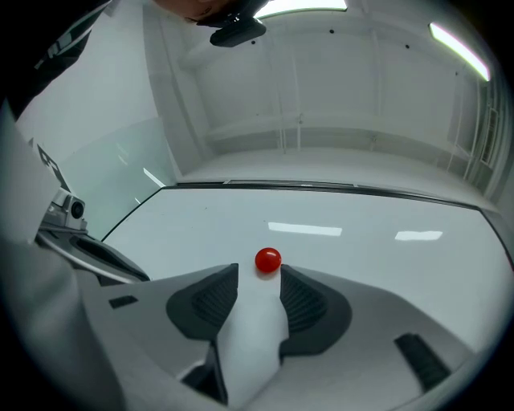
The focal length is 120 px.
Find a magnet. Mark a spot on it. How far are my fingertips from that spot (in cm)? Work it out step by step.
Where the fingertips would meet: at (251, 261), depth ≈ 10.7 cm
Magnet: at (267, 259), depth ≈ 12.1 cm
Forward = object depth - fingertip depth = 12.1 - 10.7 = 1.4 cm
Right of the fingertips ≈ 1.6 cm
Down from the fingertips ≈ 0.5 cm
Straight-line distance = √(forward² + right² + down²) = √(1.4² + 1.6² + 0.5²) = 2.2 cm
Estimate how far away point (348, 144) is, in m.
1.431
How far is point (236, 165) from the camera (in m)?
1.472
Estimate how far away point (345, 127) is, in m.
1.238
